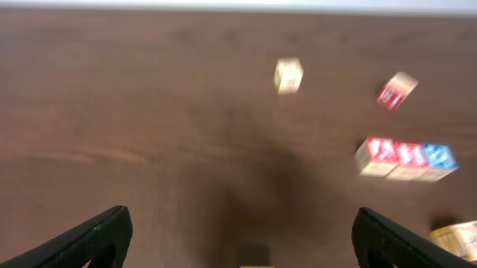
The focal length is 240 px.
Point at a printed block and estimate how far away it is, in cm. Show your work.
Pixel: (443, 163)
Edge pixels: (437, 180), (440, 145)
Span in the image = √((440 − 437)² + (180 − 145)²) = 35 px
Physical span ≈ 4.0 cm
Distance = focal length × physical span / span in the image = 240 × 4.0 / 35 = 27.4 cm
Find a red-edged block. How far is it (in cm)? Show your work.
Pixel: (413, 167)
Edge pixels: (407, 179), (409, 143)
Span in the image = √((409 − 407)² + (179 − 143)²) = 36 px
Physical span ≈ 4.1 cm
Distance = focal length × physical span / span in the image = 240 × 4.1 / 36 = 27.3 cm
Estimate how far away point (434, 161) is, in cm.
25.5
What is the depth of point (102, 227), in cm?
7.7
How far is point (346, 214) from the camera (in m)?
0.251
